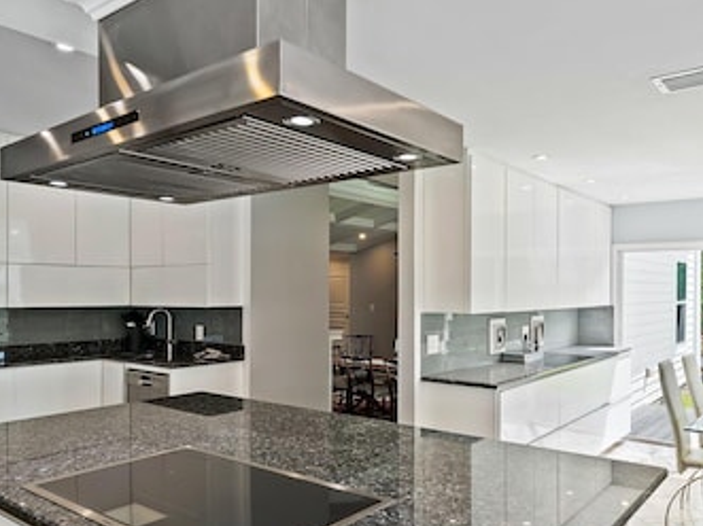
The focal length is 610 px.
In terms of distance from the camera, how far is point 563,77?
2632 mm

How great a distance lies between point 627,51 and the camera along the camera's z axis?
233cm

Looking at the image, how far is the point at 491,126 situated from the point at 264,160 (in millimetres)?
2064

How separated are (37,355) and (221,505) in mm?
3832

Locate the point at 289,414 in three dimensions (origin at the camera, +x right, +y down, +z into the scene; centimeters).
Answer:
(-24, 63, 254)

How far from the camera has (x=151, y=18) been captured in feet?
5.83

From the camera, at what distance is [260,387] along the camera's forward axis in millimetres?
4594

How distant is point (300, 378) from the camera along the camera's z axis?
4929 millimetres

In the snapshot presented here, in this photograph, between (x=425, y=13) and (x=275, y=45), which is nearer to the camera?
(x=275, y=45)

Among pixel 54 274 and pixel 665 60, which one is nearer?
pixel 665 60

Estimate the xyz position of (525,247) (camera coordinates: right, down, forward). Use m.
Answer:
(1.33, -0.11, 4.53)

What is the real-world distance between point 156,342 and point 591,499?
4.37 meters

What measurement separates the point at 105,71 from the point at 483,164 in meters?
2.66

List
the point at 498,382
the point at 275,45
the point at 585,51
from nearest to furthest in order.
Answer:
the point at 275,45
the point at 585,51
the point at 498,382

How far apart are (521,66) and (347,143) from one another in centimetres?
136

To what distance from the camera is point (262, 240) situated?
463 centimetres

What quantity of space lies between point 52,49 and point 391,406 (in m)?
5.35

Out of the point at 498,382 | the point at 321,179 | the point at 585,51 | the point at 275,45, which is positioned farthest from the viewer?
the point at 498,382

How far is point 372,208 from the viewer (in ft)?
27.6

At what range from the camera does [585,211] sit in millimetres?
5589

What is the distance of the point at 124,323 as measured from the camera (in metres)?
5.33

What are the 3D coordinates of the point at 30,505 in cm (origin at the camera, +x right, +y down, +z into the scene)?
(-75, 58, 149)
